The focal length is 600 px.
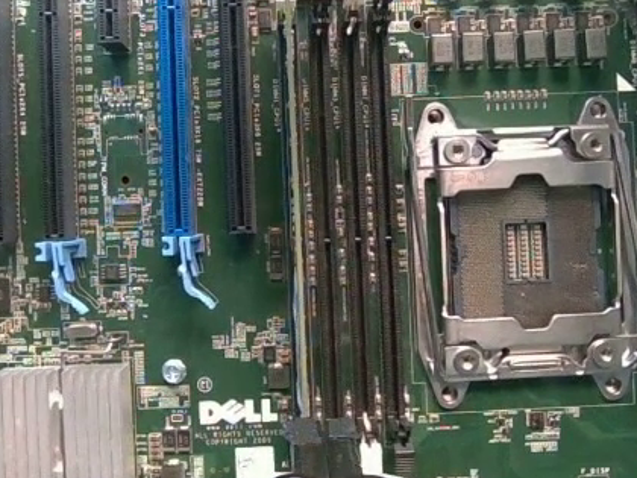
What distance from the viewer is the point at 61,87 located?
19.6 centimetres

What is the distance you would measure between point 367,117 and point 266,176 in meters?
0.040

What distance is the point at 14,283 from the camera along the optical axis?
0.666ft

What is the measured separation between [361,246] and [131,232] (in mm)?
79

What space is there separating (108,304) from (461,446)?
0.430 ft

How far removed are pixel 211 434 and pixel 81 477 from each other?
0.146 ft

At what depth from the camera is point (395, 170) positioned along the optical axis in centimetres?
20.6

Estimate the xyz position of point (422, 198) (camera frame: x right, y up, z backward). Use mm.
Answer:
(35, 14, -206)

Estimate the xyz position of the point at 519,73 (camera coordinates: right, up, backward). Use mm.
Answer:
(70, 58, -207)

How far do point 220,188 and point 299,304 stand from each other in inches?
1.88

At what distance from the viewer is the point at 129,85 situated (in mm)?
203

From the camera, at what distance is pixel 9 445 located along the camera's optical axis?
19.4 centimetres

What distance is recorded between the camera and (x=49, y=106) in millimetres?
194

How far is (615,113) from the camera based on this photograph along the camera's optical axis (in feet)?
0.688

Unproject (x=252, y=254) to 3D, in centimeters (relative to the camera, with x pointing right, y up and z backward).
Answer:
(-2.3, -0.5, -20.6)

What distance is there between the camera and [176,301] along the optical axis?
0.673 ft

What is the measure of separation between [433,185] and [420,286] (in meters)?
0.034

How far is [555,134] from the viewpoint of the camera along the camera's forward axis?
205 mm
